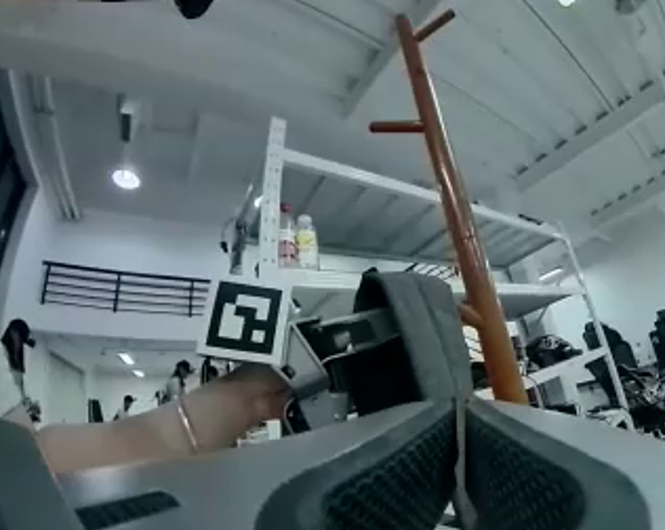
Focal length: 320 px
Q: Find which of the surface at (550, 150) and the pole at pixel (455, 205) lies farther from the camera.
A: the surface at (550, 150)
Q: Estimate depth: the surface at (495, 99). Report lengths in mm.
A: about 1919mm
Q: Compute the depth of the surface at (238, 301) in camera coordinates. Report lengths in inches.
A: about 10.3in
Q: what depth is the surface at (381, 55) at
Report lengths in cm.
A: about 162.2cm
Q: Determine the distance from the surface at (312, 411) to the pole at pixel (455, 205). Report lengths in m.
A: about 0.253m
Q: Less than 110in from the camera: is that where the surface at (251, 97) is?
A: yes
